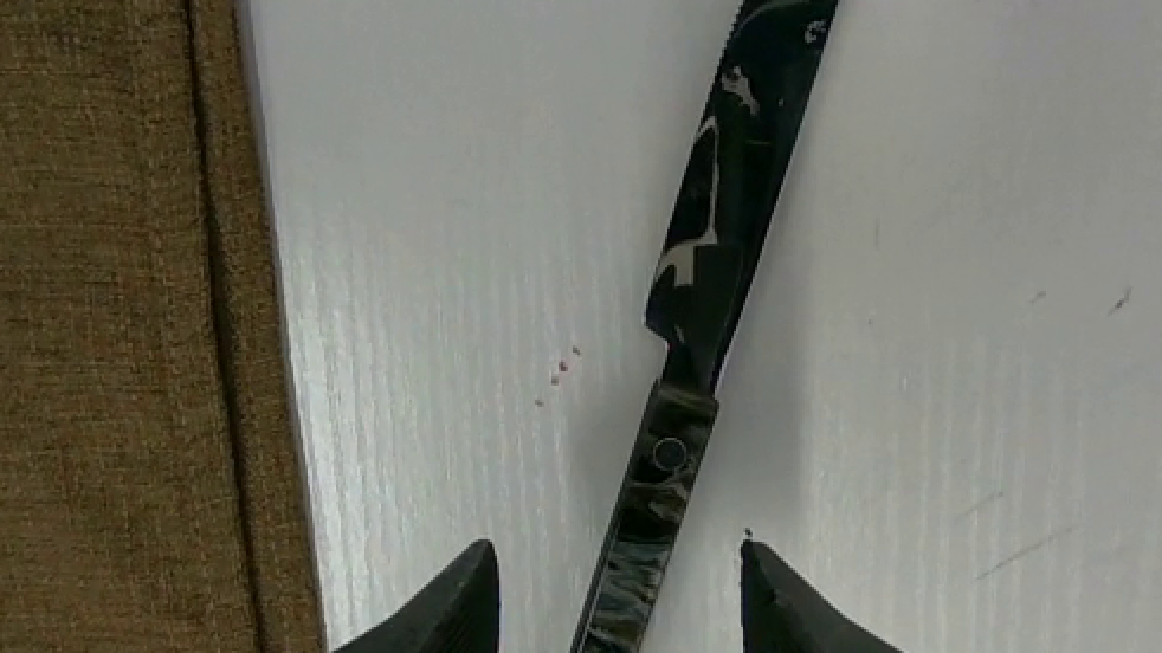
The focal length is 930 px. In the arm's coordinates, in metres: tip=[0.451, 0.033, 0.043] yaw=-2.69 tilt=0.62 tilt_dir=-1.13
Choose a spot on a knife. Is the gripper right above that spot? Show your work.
Knife: pixel (767, 67)
Where the gripper would land: (612, 468)
Offset right in the picture ≈ 0.028 m
Offset up in the picture ≈ 0.073 m
Picture right, in the arm's axes = (cos(yaw), sin(yaw)) = (cos(-2.69), sin(-2.69)) = (-0.900, -0.436)
Picture up, in the arm's axes = (-sin(yaw), cos(yaw)) = (0.436, -0.900)
Move = offset right · picture right + offset up · picture up = 0.028 · (-0.900, -0.436) + 0.073 · (0.436, -0.900) = (0.007, -0.078) m
Target = tip + move = (0.451, 0.033) + (0.007, -0.078) = (0.458, -0.045) m
Distance to move = √(0.007² + (-0.078)²) = 0.078 m
Lined up (within 0.02 m)? 0.078 ≥ 0.02, so no
